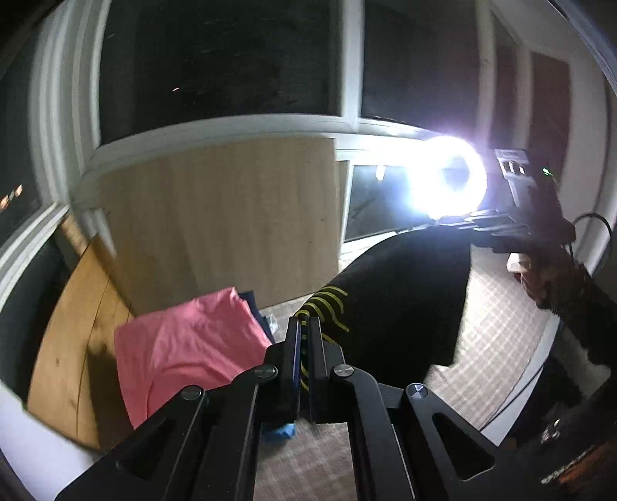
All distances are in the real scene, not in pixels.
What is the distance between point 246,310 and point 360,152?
47.0cm

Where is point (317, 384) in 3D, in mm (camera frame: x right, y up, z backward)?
(5, -45, -77)

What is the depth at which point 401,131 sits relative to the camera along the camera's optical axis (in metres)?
0.594

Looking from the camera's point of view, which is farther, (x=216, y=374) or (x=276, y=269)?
(x=276, y=269)

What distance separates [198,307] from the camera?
32.8cm

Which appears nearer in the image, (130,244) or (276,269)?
(130,244)

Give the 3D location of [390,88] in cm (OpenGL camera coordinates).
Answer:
(25.0, 50.1, -52.5)

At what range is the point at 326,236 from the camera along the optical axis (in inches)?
22.37

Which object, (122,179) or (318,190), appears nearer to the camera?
(122,179)

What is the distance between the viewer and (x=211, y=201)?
41.4 centimetres

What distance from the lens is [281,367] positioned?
82mm

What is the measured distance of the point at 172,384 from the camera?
0.229 metres

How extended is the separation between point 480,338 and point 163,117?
3.031 feet

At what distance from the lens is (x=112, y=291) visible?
373 mm

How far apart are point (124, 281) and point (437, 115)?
1075 mm

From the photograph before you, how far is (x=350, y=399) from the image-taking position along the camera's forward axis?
0.067 metres

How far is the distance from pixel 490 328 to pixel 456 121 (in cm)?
80.6

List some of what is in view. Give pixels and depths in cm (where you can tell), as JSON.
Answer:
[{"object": "ring light", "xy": [447, 181]}, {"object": "checked bed cover", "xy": [498, 347], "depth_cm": 46.0}, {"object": "pink shirt", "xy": [185, 347], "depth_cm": 27.4}]
